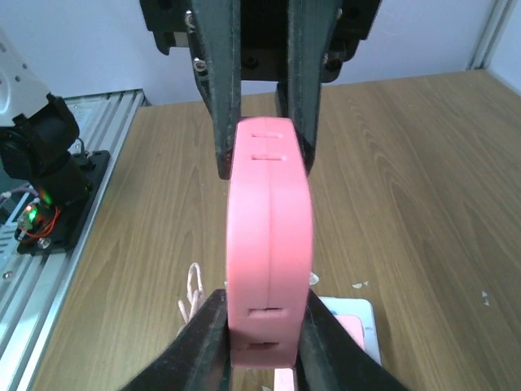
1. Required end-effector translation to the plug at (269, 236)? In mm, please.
right by 1, up by 38, back by 20
